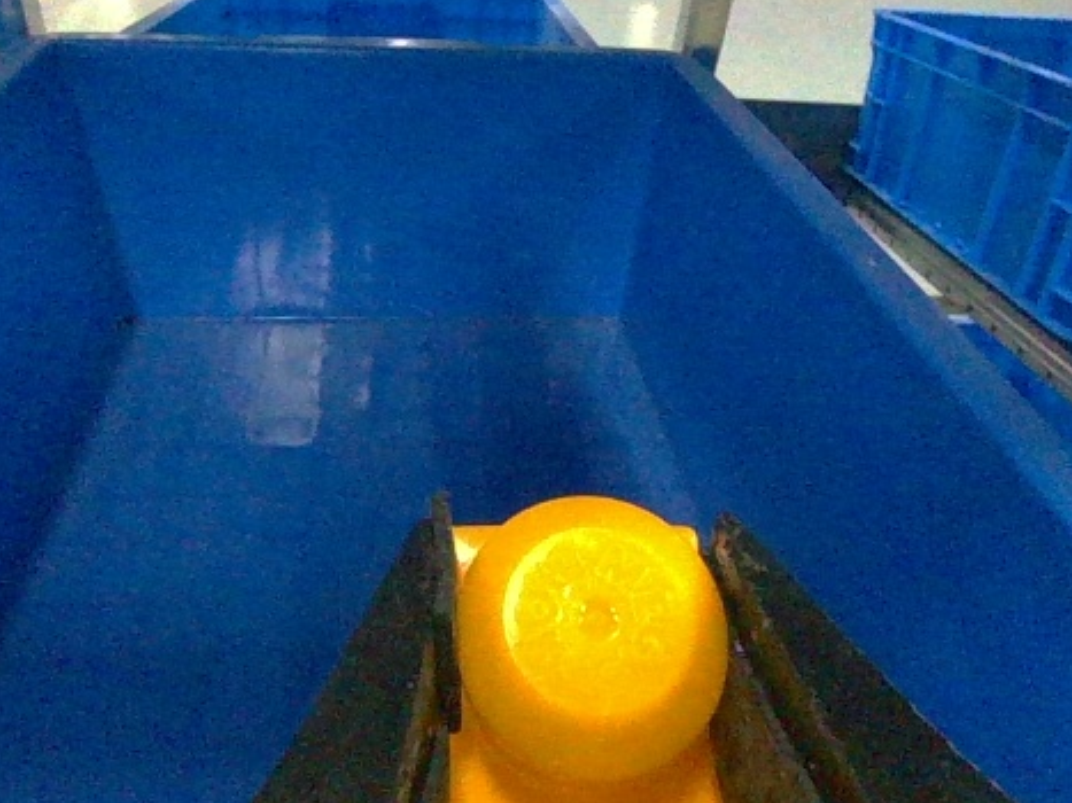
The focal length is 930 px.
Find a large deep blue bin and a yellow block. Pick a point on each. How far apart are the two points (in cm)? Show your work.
Large deep blue bin: pixel (113, 379), depth ≈ 52.3 cm
Yellow block: pixel (593, 627), depth ≈ 8.2 cm
Gap in the image plane ≈ 22.2 cm
Depth gap = 52.3 - 8.2 = 44.1 cm
Total distance = √(gap in the image plane² + depth gap²) = √(22.2² + 44.1²) = 49.4 cm
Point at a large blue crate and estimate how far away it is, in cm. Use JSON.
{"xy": [1057, 184], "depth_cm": 63.9}
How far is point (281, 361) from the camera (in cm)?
54.3
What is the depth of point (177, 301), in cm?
57.0
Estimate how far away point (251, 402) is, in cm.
51.3
